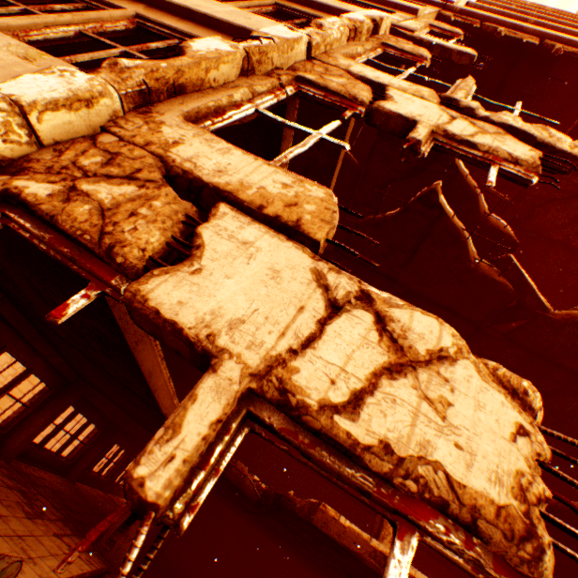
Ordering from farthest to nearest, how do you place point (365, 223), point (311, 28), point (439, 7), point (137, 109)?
point (439, 7) > point (365, 223) > point (311, 28) > point (137, 109)

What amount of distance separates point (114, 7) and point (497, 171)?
179 inches

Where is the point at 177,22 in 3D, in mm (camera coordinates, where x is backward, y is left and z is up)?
(-3393, 1270, 3037)

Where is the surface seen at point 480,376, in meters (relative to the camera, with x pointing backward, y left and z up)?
(-1.13, -0.72, -0.33)

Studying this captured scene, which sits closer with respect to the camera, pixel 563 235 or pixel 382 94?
pixel 382 94

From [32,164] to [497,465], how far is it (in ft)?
7.53

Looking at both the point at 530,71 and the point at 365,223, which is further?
the point at 530,71

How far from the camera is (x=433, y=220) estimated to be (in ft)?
22.7

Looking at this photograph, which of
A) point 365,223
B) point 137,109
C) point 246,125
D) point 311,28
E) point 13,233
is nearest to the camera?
point 137,109

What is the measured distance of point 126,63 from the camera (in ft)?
6.24

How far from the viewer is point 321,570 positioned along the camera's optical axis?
29.2ft

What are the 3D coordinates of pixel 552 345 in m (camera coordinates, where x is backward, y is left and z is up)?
(-7.37, -6.38, -1.37)

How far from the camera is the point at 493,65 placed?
9153 millimetres

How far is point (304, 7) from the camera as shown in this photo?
5.30m

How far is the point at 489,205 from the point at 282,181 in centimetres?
1271

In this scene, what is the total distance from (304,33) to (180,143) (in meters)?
2.69

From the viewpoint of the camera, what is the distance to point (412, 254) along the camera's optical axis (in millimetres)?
7793

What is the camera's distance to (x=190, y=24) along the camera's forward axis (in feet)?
11.2

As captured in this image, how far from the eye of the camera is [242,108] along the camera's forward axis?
2383 mm

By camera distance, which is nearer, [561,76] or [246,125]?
[246,125]

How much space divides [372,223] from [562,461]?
388 inches

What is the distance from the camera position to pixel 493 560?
2.71ft

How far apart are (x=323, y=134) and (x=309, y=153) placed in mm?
5413
